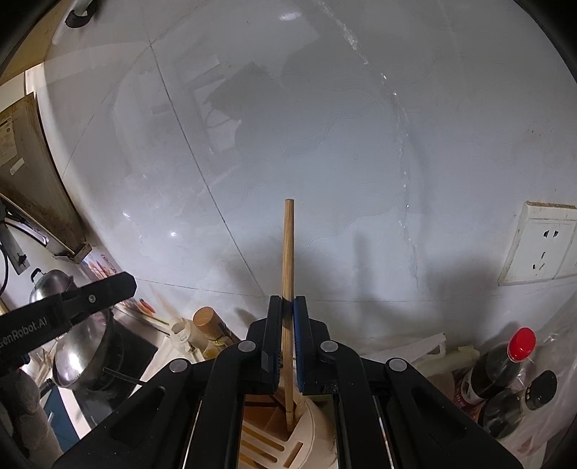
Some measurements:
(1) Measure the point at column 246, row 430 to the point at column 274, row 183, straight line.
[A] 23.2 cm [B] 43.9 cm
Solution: A
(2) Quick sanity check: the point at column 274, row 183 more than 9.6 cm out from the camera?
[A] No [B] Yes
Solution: B
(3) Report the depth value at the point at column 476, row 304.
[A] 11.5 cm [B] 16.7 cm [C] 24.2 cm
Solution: B
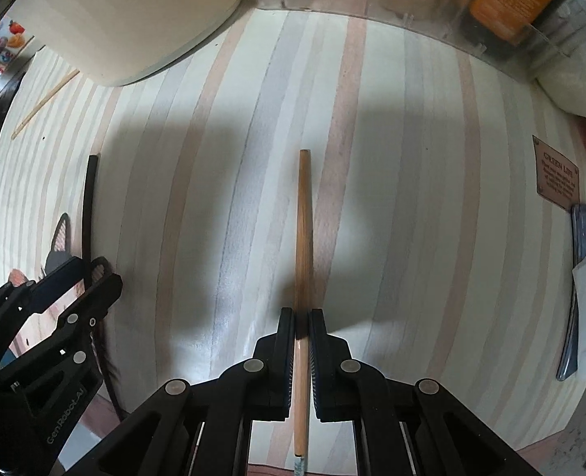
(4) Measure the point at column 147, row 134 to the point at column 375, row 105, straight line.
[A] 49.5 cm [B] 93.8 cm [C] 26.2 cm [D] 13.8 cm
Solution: D
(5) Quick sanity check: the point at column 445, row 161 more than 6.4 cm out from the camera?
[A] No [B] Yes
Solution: B
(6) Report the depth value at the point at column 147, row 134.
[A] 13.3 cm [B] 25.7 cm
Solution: A
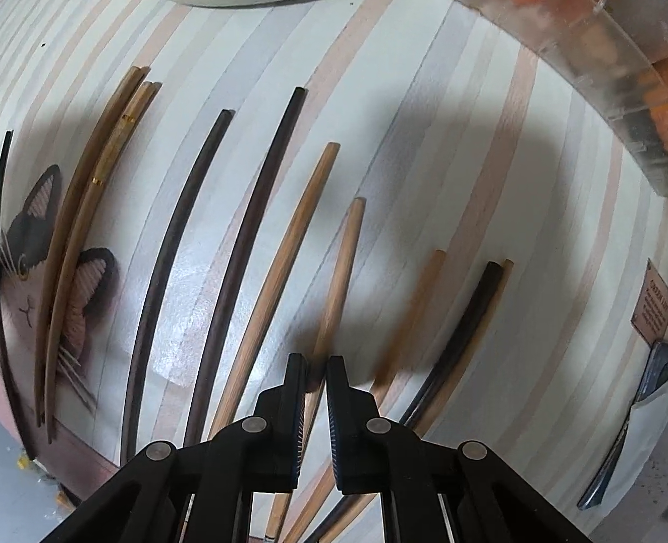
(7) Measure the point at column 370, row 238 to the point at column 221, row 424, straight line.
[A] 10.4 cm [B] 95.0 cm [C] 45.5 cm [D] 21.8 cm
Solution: A
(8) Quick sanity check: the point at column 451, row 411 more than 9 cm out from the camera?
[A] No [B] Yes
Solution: B
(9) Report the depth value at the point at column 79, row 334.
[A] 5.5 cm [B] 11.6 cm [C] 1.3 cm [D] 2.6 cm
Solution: B
